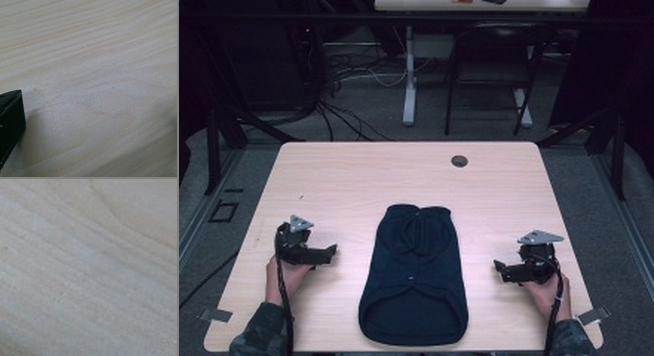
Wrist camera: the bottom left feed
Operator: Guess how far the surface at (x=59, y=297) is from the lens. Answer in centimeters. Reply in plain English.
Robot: The surface at (x=59, y=297) sits 11.4 cm from the camera.
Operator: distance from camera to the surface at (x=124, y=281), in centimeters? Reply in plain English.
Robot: The distance between the lens and the surface at (x=124, y=281) is 11.5 cm.
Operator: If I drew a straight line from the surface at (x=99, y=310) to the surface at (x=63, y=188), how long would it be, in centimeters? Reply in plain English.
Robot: As the crow flies, the surface at (x=99, y=310) to the surface at (x=63, y=188) is 4.8 cm.
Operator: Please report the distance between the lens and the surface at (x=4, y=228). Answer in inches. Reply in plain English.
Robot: The range from the camera to the surface at (x=4, y=228) is 5.1 in.
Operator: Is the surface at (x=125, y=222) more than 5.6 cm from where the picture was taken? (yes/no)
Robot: Yes
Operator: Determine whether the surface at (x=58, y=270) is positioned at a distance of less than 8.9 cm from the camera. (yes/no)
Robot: No
